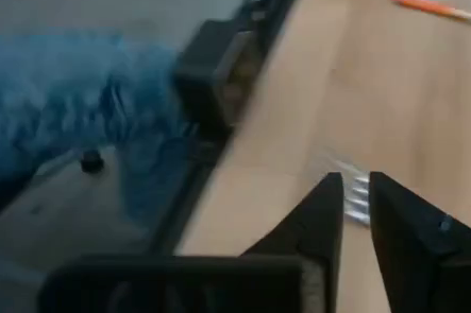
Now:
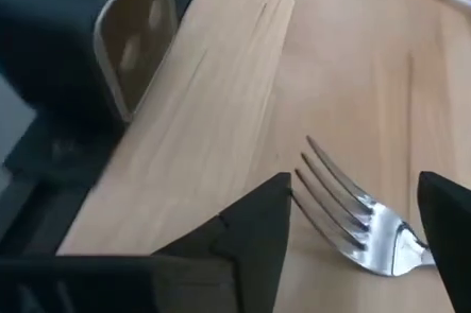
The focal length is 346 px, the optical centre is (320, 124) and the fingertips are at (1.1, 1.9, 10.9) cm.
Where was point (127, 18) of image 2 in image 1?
[229, 73]
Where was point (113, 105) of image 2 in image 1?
[224, 118]
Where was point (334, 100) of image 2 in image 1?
[365, 110]
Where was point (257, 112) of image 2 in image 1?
[311, 120]
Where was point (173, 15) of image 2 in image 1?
[254, 67]
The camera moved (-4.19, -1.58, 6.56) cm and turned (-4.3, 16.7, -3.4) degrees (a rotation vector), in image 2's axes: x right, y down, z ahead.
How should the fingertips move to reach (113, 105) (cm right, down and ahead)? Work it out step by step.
Match in image 1: (224, 118)
Lens distortion: small
Corrected for the turn = (224, 118) rotated by (4.3, -16.7, 3.4) degrees = (103, 79)
Disparity in y = 79 - 105 = -26 px
Pixels from centre = 79 - 124 = -45 px
Depth = (focal length × move down - pixels from centre × move ahead) / disparity = (346 × (-1.58) - (-45) × 6.56) / (-26) = (-546.68 - (-295.2)) / (-26) = -251.48 / (-26) = 9.7 cm
Right of the camera = (x - centre x) × depth / focal length = (113 - 320) × 9.7 / 346 = -5.8 cm
Down from the camera = (y - centre y) × depth / focal length = (105 - 124) × 9.7 / 346 = -0.5 cm
Offset = (right, down, depth) - fingertips = (-5.8, -0.5, 9.7) - (1.1, 1.9, 10.9) = (-6.9, -2.4, -1.2) cm
Would closing now pinch that exact spot? no
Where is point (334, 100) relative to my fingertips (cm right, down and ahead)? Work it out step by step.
Match in image 1: (365, 110)
Lens distortion: small
Corrected for the turn = (365, 110) rotated by (4.3, -16.7, 3.4) degrees = (265, 83)
Disparity in x = 265 - 334 = -69 px
Pixels from centre = 265 - 320 = -55 px
Depth = (focal length × move right - pixels from centre × move ahead) / disparity = (346 × (-4.19) - (-55) × 6.56) / (-69) = (-1449.74 - (-360.8)) / (-69) = -1088.94 / (-69) = 15.8 cm
Right of the camera = (x - centre x) × depth / focal length = (334 - 320) × 15.8 / 346 = 0.6 cm
Down from the camera = (y - centre y) × depth / focal length = (100 - 124) × 15.8 / 346 = -1.1 cm
Offset = (right, down, depth) - fingertips = (0.6, -1.1, 15.8) - (1.1, 1.9, 10.9) = (-0.5, -3.0, 4.9) cm
Would closing now pinch that exact spot? no
